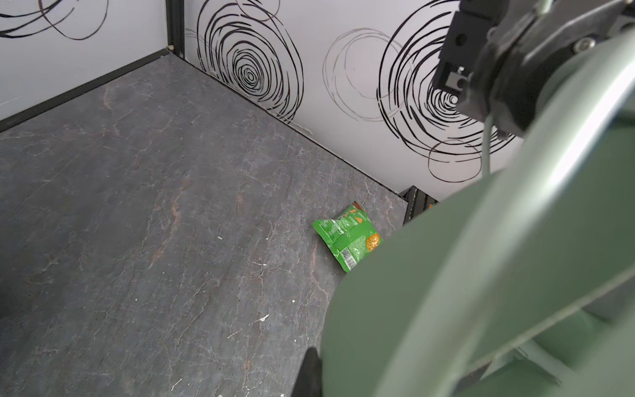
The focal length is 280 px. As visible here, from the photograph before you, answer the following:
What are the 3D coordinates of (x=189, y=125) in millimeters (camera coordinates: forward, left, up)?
(613, 274, 146)

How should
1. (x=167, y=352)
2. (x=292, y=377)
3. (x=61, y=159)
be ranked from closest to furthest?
(x=167, y=352), (x=292, y=377), (x=61, y=159)

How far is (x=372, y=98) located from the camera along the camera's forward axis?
65.0cm

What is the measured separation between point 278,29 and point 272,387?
65.8 centimetres

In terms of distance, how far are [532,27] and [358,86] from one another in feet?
1.87

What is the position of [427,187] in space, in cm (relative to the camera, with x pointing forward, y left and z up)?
(73.3, -29.3, 2.7)

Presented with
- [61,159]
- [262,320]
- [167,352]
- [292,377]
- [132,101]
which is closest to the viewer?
[167,352]

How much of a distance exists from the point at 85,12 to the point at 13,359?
0.55 metres

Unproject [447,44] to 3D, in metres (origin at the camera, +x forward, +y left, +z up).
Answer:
(0.185, -0.087, 0.097)

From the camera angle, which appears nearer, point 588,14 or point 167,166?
point 588,14

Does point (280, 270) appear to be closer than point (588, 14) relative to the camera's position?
No

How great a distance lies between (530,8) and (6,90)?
73.1 centimetres

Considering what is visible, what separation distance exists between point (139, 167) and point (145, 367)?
0.32 m

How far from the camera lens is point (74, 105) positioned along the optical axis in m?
0.55

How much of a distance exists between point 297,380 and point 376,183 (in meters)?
0.66

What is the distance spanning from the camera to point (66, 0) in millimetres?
507

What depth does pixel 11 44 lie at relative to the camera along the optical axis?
47.1 cm

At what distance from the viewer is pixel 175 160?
0.55 metres

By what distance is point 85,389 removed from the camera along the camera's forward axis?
1.119ft

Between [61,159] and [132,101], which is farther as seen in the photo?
[132,101]

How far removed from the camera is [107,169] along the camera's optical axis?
0.50 m

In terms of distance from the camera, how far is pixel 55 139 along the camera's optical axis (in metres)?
0.50

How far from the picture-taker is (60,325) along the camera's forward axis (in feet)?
1.20
